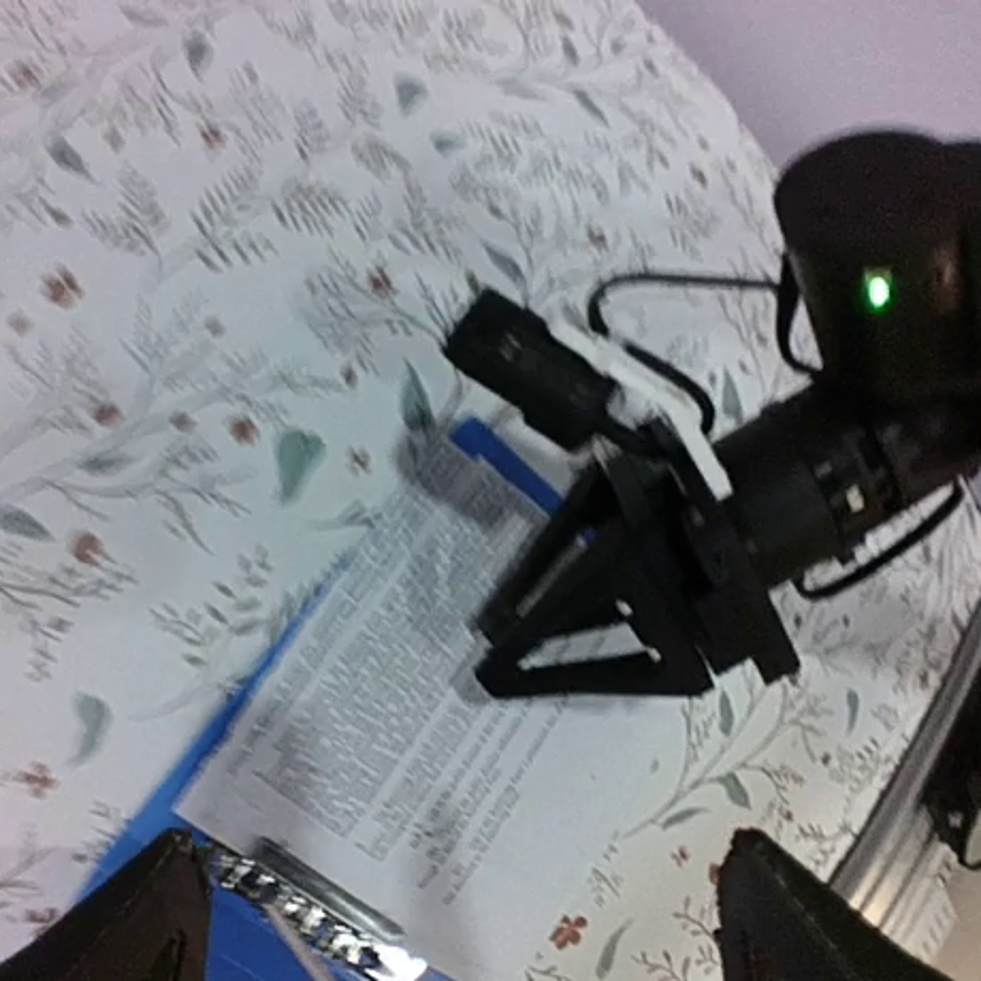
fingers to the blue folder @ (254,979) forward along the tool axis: 2.4 in
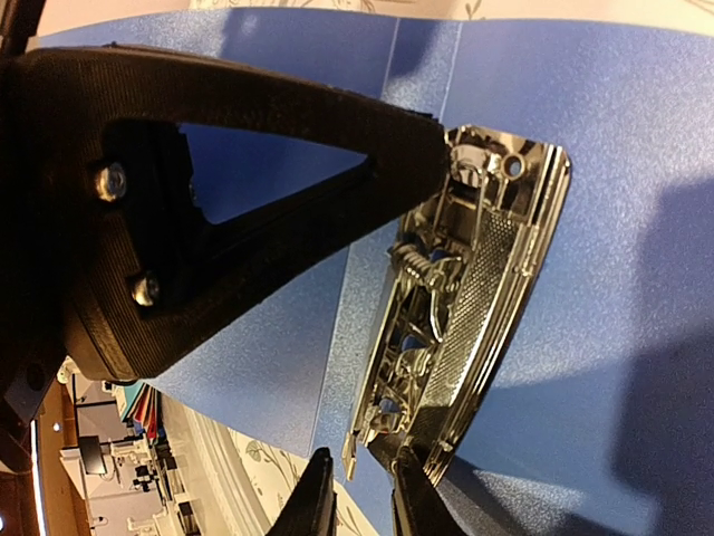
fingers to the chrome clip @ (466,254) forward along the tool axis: 0.4 in
